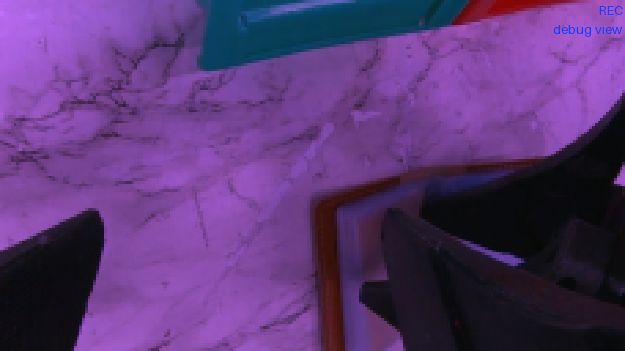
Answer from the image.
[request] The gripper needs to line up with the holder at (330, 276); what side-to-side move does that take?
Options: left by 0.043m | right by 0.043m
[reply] right by 0.043m
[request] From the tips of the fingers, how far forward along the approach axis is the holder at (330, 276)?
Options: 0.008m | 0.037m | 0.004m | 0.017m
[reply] 0.037m
